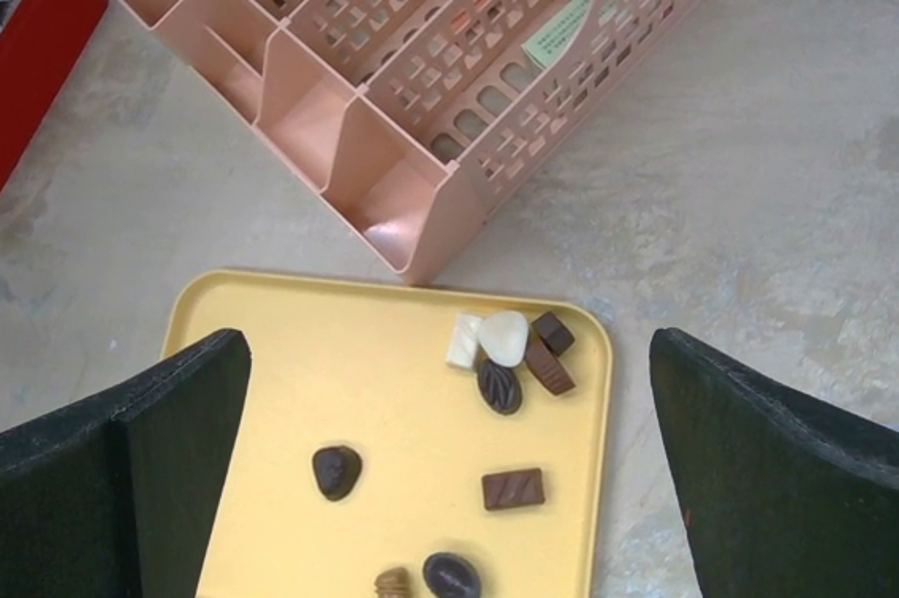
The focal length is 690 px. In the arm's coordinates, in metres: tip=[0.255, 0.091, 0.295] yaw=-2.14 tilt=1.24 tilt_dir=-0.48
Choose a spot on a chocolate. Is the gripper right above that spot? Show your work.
Chocolate: at (513, 489)
Going straight down, the gripper lands at: (569, 445)
Error right in the image ≈ -0.032 m
Error up in the image ≈ -0.024 m
Image right, in the arm's axes = (cos(yaw), sin(yaw)) = (cos(-2.14), sin(-2.14)) = (-0.539, -0.842)
Image up, in the arm's axes = (-sin(yaw), cos(yaw)) = (0.842, -0.539)
Move = error right * image right + error up * image up = -0.032 * (-0.539, -0.842) + (-0.024) * (0.842, -0.539) = (-0.003, 0.040) m
Goal = tip + move = (0.255, 0.091) + (-0.003, 0.040) = (0.252, 0.131) m
Distance to move = sqrt((-0.003)^2 + 0.040^2) = 0.040 m
Lined up (within 0.02 m)? 0.040 >= 0.02, so no
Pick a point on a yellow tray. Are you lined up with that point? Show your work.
Yellow tray: at (355, 385)
Going straight down, the gripper lands at: (569, 445)
Error right in the image ≈ -0.136 m
Error up in the image ≈ 0.042 m
Image right, in the arm's axes = (cos(yaw), sin(yaw)) = (cos(-2.14), sin(-2.14)) = (-0.539, -0.842)
Image up, in the arm's axes = (-sin(yaw), cos(yaw)) = (0.842, -0.539)
Move = error right * image right + error up * image up = -0.136 * (-0.539, -0.842) + 0.042 * (0.842, -0.539) = (0.109, 0.092) m
Goal = tip + move = (0.255, 0.091) + (0.109, 0.092) = (0.364, 0.183) m
Distance to move = sqrt(0.109^2 + 0.092^2) = 0.143 m
Lined up (within 0.02 m)? 0.143 >= 0.02, so no
